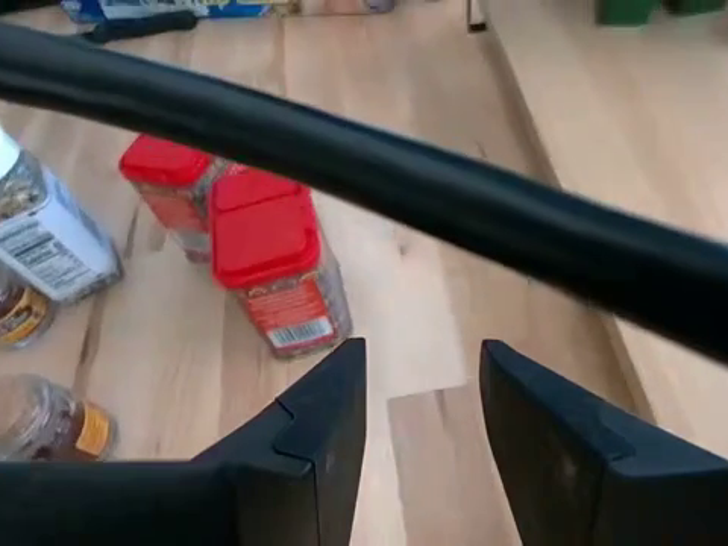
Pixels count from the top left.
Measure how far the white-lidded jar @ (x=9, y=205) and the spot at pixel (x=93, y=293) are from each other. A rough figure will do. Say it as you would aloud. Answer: Eight centimetres.
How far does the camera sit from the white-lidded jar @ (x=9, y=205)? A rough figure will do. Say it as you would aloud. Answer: Twenty-five centimetres.
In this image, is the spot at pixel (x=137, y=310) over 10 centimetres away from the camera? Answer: Yes.
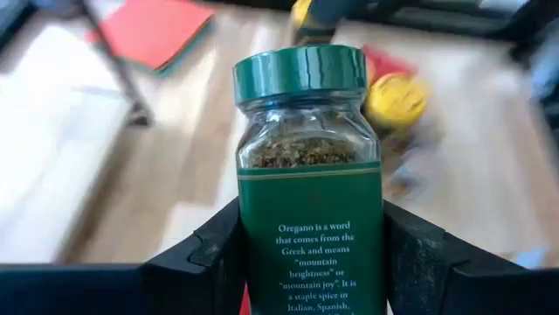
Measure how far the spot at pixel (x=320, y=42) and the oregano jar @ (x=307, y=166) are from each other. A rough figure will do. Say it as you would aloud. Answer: Twenty-six centimetres.
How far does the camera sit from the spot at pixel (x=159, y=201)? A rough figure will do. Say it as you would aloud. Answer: Twenty-nine centimetres.
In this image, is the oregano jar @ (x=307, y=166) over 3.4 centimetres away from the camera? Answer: Yes.
